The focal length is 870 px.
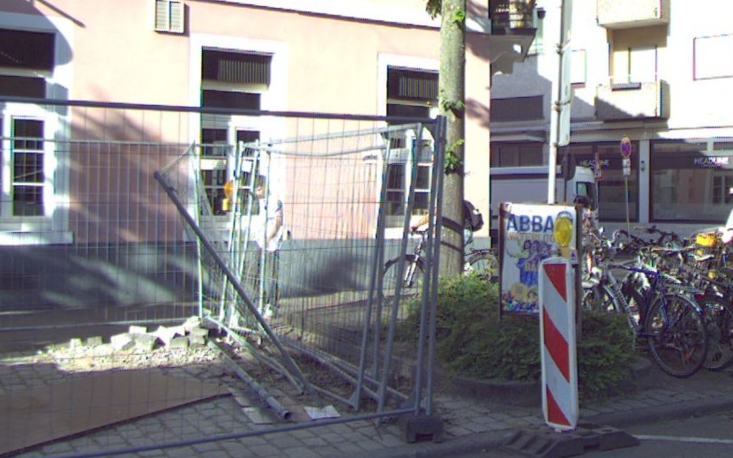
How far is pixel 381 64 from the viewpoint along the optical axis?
44.7ft

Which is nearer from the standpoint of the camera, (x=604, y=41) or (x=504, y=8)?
(x=504, y=8)

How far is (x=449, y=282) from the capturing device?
27.1 feet

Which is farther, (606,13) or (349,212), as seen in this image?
(606,13)

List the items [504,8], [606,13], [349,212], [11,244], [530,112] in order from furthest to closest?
[530,112]
[606,13]
[504,8]
[349,212]
[11,244]

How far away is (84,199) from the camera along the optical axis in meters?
11.5

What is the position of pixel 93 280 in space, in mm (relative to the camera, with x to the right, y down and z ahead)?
(-3571, 634, 11548)

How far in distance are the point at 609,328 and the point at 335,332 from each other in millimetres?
2602

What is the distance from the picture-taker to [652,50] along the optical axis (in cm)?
2821

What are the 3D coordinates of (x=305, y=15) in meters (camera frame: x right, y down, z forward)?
(-0.91, -3.07, 12.90)

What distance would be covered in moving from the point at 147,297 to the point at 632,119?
20453mm

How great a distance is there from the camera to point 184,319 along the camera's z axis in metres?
8.95

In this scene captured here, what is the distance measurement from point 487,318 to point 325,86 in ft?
22.3

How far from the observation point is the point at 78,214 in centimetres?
1146

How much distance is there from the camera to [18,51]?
11.2 m

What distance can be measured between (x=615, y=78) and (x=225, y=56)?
17958mm

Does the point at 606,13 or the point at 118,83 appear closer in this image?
the point at 118,83

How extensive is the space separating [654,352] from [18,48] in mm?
8485

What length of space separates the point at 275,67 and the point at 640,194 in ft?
60.4

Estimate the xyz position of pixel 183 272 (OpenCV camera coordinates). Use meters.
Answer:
(-2.52, 0.57, 12.17)

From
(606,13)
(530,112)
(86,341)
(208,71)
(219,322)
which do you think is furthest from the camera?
(530,112)

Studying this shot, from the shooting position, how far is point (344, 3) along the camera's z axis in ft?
43.1

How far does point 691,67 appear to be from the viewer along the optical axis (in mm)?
26921
